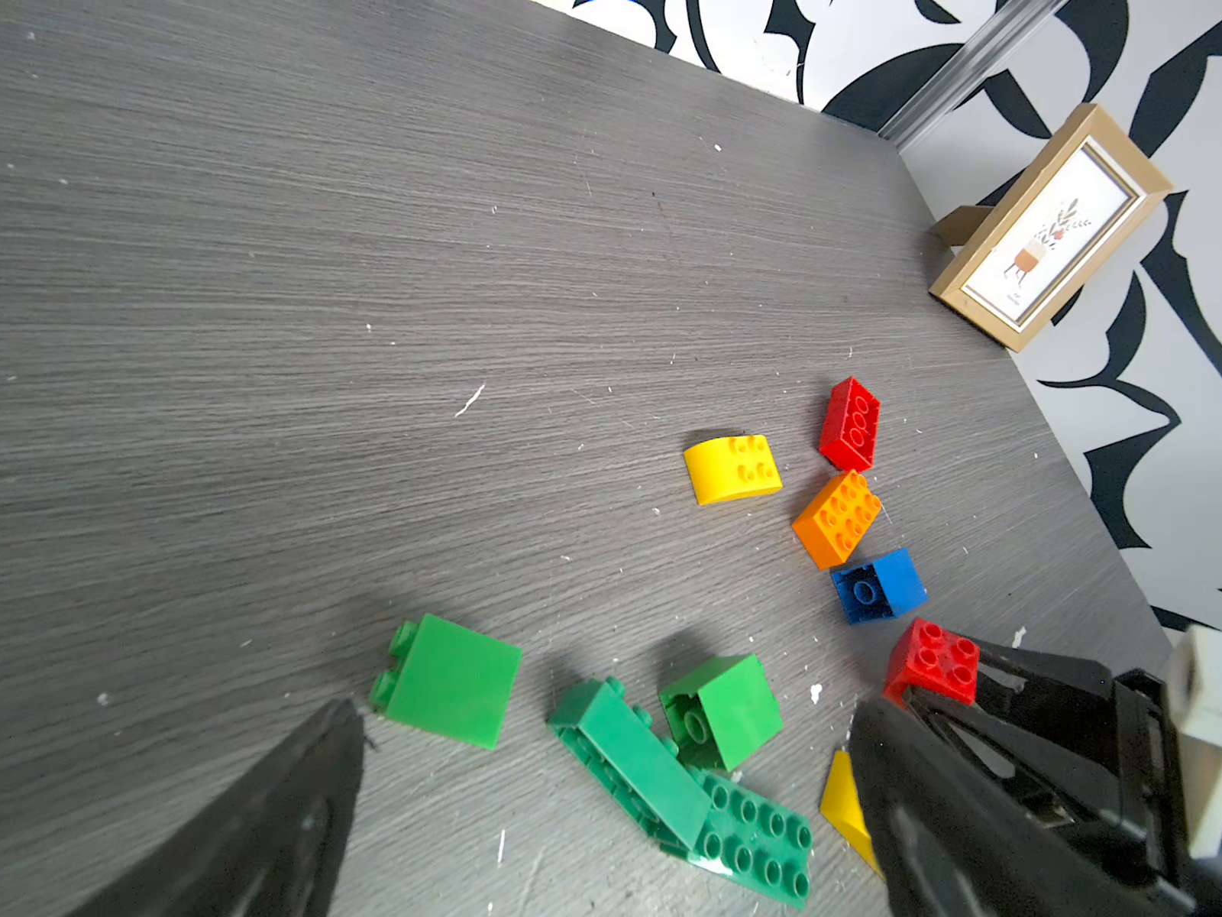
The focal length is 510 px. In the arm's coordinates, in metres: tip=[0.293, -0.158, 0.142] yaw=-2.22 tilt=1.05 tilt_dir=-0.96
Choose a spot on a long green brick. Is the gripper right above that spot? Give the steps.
Long green brick: pixel (607, 733)
Spot straight below the gripper: (462, 738)
Gap right in the picture ≈ 0.055 m
Gap up in the picture ≈ 0.002 m
Picture right, in the arm's axes = (cos(yaw), sin(yaw)) = (cos(-2.22), sin(-2.22)) = (-0.605, -0.797)
Picture up, in the arm's axes = (-sin(yaw), cos(yaw)) = (0.797, -0.605)
Move = gap right × picture right + gap up × picture up = 0.055 × (-0.605, -0.797) + 0.002 × (0.797, -0.605) = (-0.032, -0.045) m
New position = tip + move = (0.293, -0.158) + (-0.032, -0.045) = (0.261, -0.203) m
Length of the move = √((-0.032)² + (-0.045)²) = 0.055 m
Lined up (within 0.02 m)? 0.055 ≥ 0.02, so no
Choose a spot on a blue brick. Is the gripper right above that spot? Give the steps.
Blue brick: pixel (882, 590)
Spot straight below the gripper: (462, 738)
Gap right in the picture ≈ 0.246 m
Gap up in the picture ≈ 0.073 m
Picture right, in the arm's axes = (cos(yaw), sin(yaw)) = (cos(-2.22), sin(-2.22)) = (-0.605, -0.797)
Picture up, in the arm's axes = (-sin(yaw), cos(yaw)) = (0.797, -0.605)
Move = gap right × picture right + gap up × picture up = 0.246 × (-0.605, -0.797) + 0.073 × (0.797, -0.605) = (-0.091, -0.240) m
New position = tip + move = (0.293, -0.158) + (-0.091, -0.240) = (0.202, -0.398) m
Length of the move = √((-0.091)² + (-0.240)²) = 0.257 m
Lined up (within 0.02 m)? 0.257 ≥ 0.02, so no
